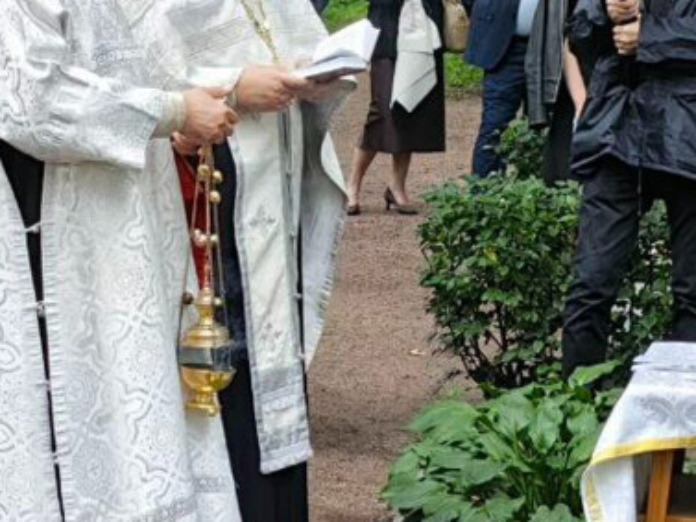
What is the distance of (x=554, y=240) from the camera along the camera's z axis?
29.8 feet

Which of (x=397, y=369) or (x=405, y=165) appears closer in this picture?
(x=397, y=369)

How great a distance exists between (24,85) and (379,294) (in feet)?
23.2

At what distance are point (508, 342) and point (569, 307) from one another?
0.89m

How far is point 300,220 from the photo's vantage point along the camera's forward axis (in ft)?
23.7

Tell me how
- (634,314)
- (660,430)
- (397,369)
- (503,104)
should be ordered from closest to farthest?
(660,430) → (634,314) → (397,369) → (503,104)

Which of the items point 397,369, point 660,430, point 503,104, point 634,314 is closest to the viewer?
point 660,430

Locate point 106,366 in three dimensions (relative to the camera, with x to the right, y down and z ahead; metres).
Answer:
(-0.56, 0.24, 6.00)

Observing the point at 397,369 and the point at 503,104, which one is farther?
the point at 503,104

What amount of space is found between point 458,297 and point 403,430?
0.89 metres

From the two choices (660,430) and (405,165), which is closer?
(660,430)

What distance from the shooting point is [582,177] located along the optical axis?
8264 mm

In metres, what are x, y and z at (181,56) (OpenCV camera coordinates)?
(-0.44, -0.54, 6.86)

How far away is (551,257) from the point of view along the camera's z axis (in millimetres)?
9102

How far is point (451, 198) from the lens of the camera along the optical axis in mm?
9298

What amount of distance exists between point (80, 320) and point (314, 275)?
4.41 feet

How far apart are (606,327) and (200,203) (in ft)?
7.58

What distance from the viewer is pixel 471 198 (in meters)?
9.26

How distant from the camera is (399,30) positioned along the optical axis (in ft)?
48.8

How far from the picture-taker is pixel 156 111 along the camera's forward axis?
5950 mm

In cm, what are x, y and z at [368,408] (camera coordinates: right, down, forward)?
(8, 58, 1032)

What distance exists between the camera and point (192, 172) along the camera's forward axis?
21.8 ft

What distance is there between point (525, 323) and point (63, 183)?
339 cm
